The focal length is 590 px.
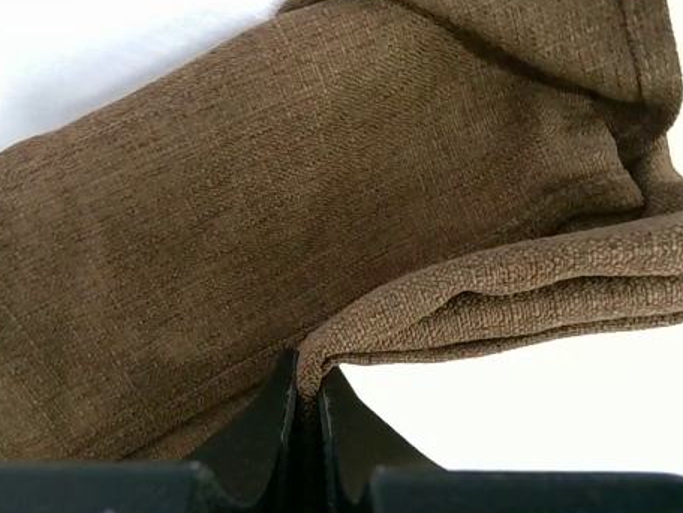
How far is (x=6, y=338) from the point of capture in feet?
0.47

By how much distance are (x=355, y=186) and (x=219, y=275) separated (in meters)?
0.04

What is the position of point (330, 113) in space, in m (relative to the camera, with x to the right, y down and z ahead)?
(-0.003, -0.035, 0.148)

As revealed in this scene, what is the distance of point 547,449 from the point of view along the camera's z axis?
0.21 meters

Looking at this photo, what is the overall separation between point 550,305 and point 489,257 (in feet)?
0.06

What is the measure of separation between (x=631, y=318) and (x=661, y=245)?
26 millimetres

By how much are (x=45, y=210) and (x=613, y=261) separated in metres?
0.13

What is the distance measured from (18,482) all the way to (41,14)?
14.3 centimetres

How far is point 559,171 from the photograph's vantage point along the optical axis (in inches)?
6.23

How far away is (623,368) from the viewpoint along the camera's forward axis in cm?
21.3

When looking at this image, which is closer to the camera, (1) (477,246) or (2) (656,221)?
(2) (656,221)

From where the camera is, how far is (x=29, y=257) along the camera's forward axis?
0.14 metres

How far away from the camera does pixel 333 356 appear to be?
122mm

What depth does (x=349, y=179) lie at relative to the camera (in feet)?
0.51

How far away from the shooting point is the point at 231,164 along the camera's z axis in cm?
14.6

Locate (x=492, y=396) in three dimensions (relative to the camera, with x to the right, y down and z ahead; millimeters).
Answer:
(52, 49, 203)

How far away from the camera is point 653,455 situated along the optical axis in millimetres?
228

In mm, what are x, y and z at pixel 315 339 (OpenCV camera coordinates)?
(-5, 17, 120)

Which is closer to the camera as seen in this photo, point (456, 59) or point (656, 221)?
point (656, 221)

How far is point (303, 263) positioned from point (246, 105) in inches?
1.69
